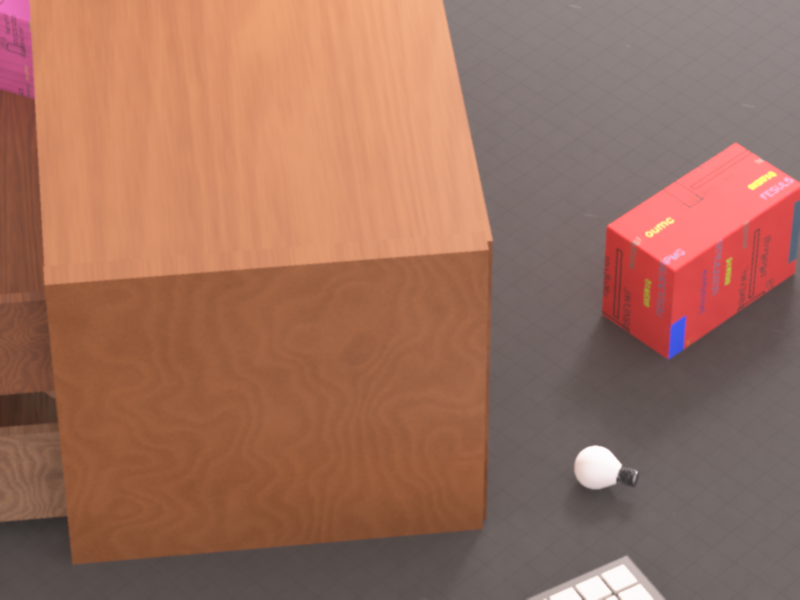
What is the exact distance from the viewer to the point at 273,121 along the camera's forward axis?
203.3 centimetres

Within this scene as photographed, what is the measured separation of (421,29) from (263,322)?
251 mm

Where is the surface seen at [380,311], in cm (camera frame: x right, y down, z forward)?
(-1.2, 0.7, 196.7)

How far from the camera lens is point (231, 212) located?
197.0cm

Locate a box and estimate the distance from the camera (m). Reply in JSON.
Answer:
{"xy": [701, 250], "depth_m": 2.180}

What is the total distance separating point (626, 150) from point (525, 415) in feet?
0.937

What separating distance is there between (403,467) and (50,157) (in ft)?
0.958

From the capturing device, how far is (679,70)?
2.451 metres

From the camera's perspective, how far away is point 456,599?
2058mm

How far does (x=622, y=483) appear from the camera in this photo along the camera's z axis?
2.116 metres

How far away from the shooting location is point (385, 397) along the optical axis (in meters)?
2.015

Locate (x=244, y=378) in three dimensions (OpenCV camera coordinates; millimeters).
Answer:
(-94, 47, 1990)

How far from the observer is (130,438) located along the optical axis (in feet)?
6.604

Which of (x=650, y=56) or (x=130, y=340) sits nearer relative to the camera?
(x=130, y=340)

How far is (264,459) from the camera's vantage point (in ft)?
6.688

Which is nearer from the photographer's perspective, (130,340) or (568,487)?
(130,340)

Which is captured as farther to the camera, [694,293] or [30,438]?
[694,293]

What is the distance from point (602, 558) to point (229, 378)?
0.903 feet
